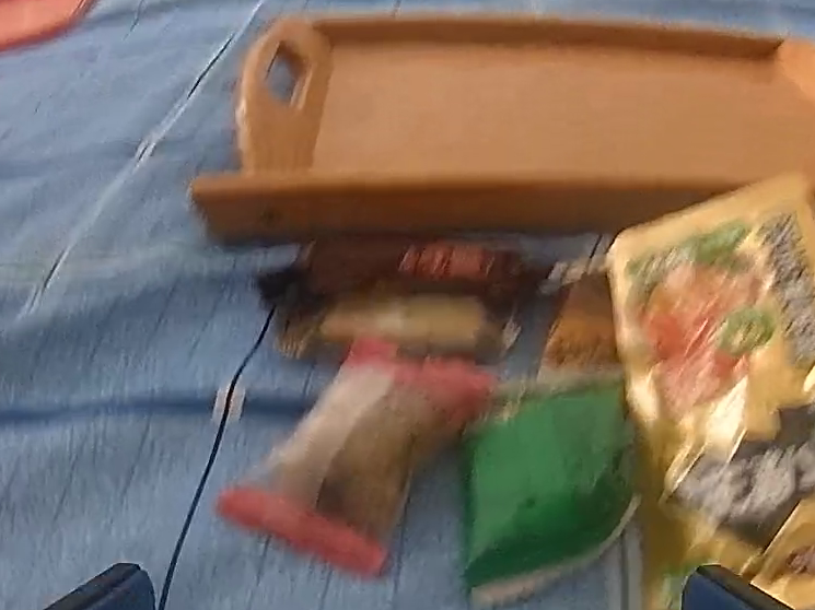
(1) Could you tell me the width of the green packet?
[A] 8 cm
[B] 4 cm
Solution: B
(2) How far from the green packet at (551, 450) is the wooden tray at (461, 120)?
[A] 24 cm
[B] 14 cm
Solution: A
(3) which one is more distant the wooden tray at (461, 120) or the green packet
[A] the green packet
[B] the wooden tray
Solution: B
